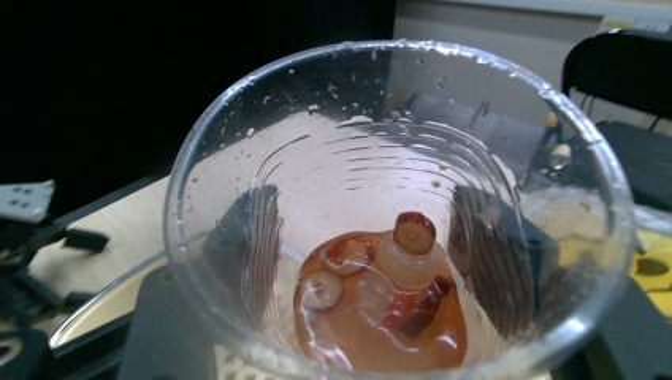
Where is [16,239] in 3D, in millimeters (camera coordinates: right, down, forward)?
(-289, 46, 310)

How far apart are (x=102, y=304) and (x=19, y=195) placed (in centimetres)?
19.5

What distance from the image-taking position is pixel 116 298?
0.701 ft

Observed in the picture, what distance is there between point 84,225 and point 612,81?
3.415ft

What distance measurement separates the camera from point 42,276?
0.39m

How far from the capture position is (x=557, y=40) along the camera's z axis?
1247mm

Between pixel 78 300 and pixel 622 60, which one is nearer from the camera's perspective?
pixel 78 300

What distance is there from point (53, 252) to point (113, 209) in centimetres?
8.7

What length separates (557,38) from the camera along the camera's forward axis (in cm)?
124.6

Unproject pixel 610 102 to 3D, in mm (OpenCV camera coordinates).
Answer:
(636, -202, 789)

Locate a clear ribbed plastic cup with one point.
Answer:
[397,230]

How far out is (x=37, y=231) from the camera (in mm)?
337

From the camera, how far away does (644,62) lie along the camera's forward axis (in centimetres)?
69.7

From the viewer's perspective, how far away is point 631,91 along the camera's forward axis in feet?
2.44

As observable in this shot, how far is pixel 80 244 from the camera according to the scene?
39.7 centimetres

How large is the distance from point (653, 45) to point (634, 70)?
0.06m
